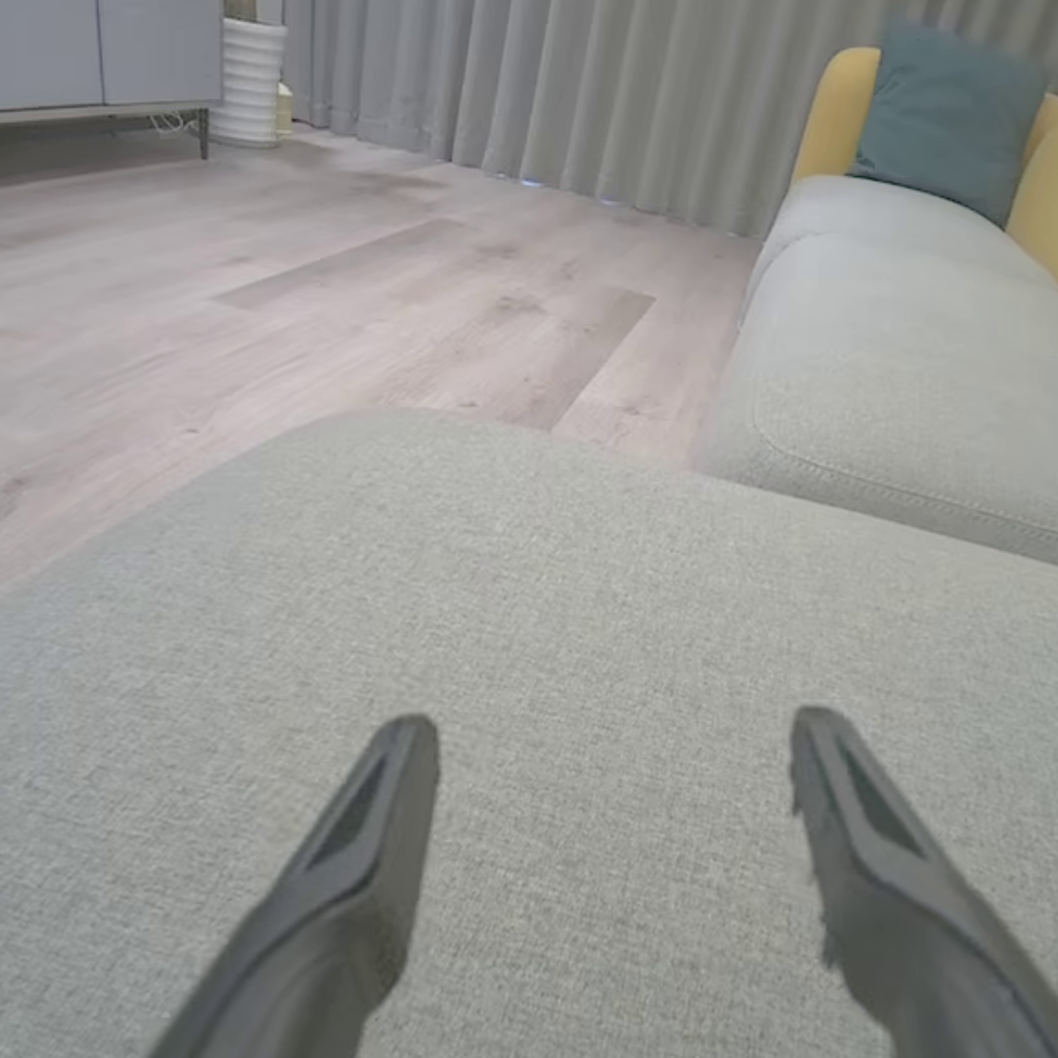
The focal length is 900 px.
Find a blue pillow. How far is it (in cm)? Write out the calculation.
Pixel: (954, 103)
Opposite edges: (872, 99), (1025, 144)
Span in the image = sqrt((1025 - 872)^2 + (144 - 99)^2) = 159 px
Physical span: about 43.8 cm
Depth = focal length * physical span / span in the image = 900 * 43.8 / 159 = 247.9 cm
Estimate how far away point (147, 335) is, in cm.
148.4
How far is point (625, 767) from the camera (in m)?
0.28
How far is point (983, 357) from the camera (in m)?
0.87
